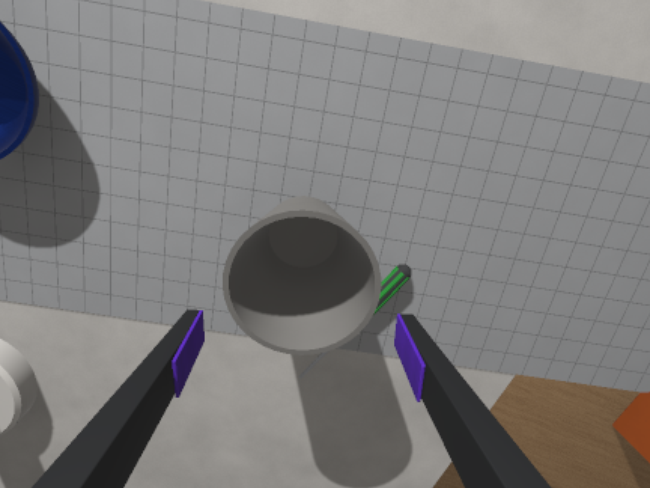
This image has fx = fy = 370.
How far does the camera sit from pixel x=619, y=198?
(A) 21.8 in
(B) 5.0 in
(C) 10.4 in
C
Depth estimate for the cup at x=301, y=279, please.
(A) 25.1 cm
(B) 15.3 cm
A
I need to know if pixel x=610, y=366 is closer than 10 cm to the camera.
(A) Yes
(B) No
B
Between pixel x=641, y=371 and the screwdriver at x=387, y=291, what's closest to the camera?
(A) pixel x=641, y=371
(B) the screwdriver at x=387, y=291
B
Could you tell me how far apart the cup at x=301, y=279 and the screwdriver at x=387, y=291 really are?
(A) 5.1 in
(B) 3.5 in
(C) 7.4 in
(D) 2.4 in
D
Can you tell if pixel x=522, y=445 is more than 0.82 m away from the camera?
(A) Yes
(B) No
A
